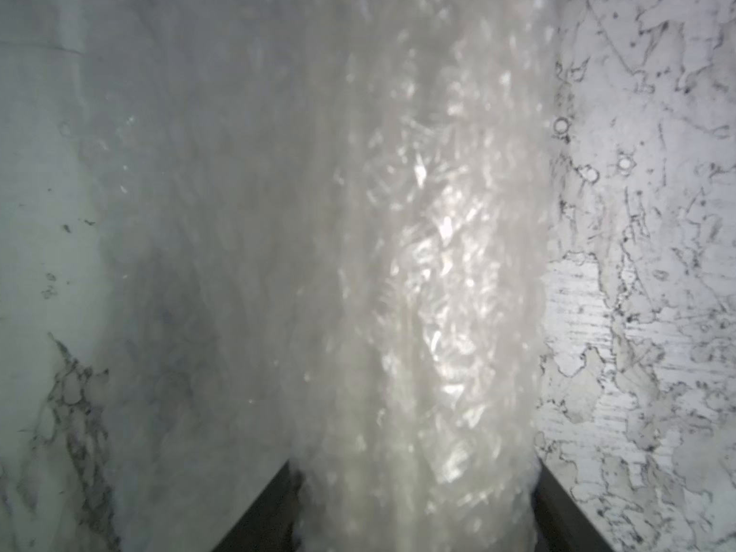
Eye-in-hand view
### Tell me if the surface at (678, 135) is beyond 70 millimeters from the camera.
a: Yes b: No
a: Yes

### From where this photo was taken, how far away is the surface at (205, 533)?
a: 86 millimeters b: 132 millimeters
b: 132 millimeters

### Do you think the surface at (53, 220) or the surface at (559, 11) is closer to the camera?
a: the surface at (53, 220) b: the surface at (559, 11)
b: the surface at (559, 11)

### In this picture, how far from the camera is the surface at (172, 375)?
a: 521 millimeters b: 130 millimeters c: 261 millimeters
b: 130 millimeters

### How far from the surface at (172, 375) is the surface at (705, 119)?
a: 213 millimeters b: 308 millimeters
a: 213 millimeters

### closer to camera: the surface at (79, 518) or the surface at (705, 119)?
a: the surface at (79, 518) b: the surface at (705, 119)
b: the surface at (705, 119)

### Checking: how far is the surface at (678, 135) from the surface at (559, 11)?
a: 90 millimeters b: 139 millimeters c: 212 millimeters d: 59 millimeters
d: 59 millimeters

